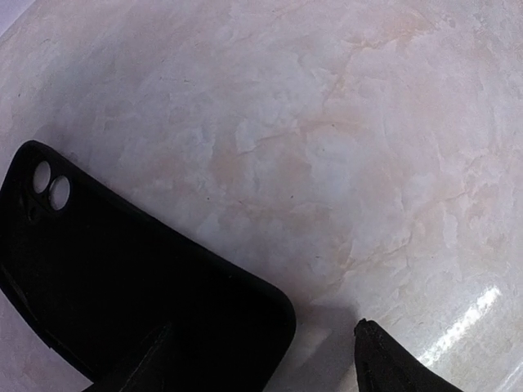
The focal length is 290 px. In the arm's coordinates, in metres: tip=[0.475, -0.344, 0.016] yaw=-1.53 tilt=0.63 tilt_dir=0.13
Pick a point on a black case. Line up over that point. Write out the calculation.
Black case: at (96, 273)
Going straight down, the gripper lands at: (266, 336)
Offset right in the picture: about -0.067 m
Offset up in the picture: about 0.022 m
Picture right, in the arm's axes = (cos(yaw), sin(yaw)) = (cos(-1.53), sin(-1.53)) = (0.041, -0.999)
Picture up, in the arm's axes = (-sin(yaw), cos(yaw)) = (0.999, 0.041)
Move = offset right * picture right + offset up * picture up = -0.067 * (0.041, -0.999) + 0.022 * (0.999, 0.041) = (0.019, 0.068) m
New position = tip + move = (0.475, -0.344) + (0.019, 0.068) = (0.494, -0.276) m
Length of the move = sqrt(0.019^2 + 0.068^2) = 0.071 m
Lined up to begin with (within 0.02 m)? 0.071 >= 0.02, so no
